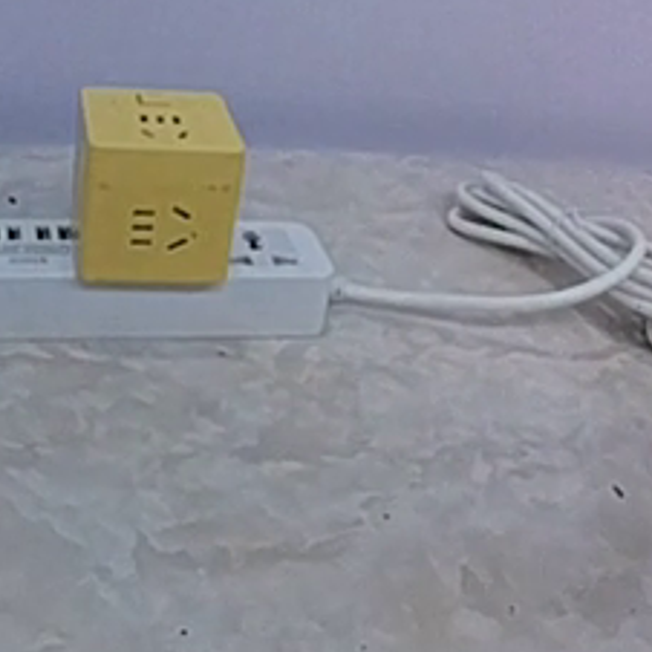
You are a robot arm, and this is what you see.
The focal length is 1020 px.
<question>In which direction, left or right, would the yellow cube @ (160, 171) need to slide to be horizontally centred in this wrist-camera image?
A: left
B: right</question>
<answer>B: right</answer>
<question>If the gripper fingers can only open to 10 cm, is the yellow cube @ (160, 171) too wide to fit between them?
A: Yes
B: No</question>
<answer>B: No</answer>
